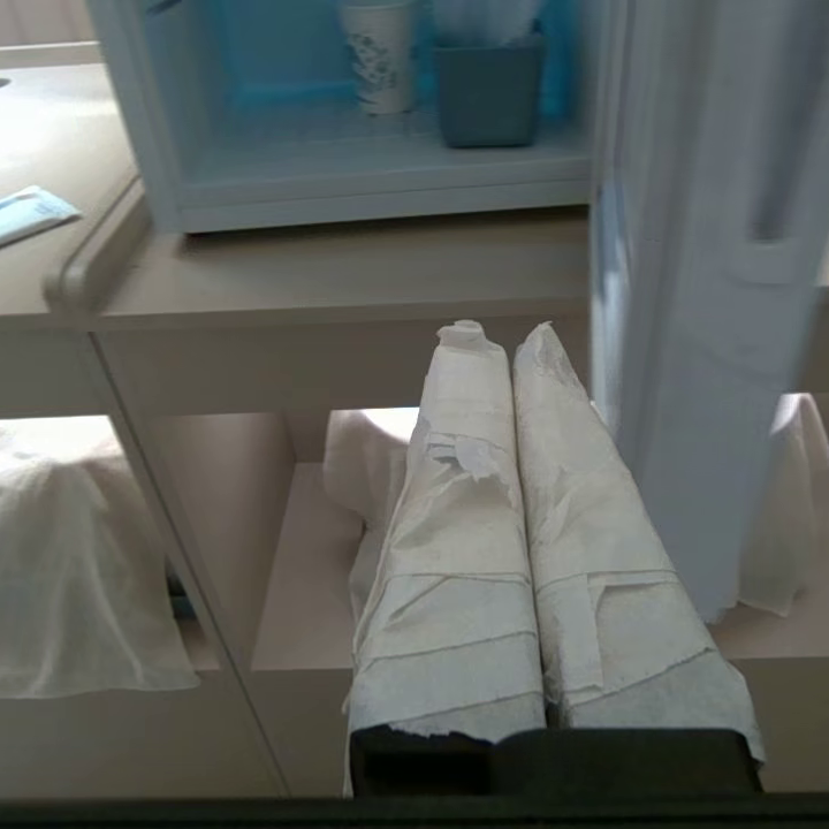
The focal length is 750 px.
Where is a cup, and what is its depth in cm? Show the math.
Pixel: (375, 73)
Endpoints: (350, 57), (413, 57)
Apparent size = 413 − 350 = 63 px
Actual size ≈ 5.4 cm
Distance = focal length × actual size ÷ apparent size = 750 × 5.4 ÷ 63 = 64.3 cm
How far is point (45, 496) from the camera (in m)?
0.839
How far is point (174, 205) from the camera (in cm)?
58.5
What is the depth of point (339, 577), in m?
0.967
